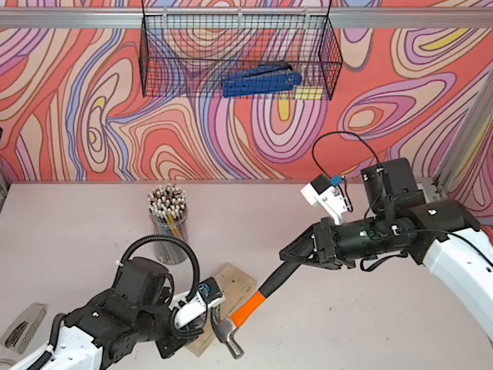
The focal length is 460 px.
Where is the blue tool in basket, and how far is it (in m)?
(257, 78), 0.837 m
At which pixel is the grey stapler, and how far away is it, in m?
(19, 331), 0.926 m
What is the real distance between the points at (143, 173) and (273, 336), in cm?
55.9
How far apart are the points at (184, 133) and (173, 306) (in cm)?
57.5
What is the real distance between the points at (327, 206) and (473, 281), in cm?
24.6
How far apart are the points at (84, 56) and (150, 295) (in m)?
0.60
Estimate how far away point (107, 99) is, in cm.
108.2
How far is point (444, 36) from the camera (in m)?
0.97
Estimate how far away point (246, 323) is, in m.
0.77
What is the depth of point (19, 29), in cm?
94.7
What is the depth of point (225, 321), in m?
0.79
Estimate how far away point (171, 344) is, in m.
0.73
